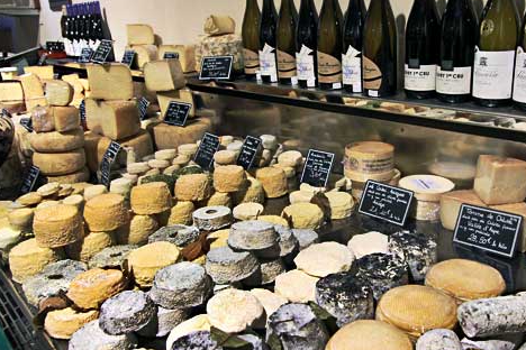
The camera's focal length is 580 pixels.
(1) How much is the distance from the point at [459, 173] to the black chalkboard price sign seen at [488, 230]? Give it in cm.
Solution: Roughly 20.2 cm
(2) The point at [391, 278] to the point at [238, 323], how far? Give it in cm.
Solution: Roughly 23.4 cm
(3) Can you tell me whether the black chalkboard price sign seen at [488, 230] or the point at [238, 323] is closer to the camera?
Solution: The point at [238, 323]
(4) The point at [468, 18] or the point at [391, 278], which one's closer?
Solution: The point at [391, 278]
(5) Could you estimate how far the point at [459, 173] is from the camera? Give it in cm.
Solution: Roughly 115.1 cm
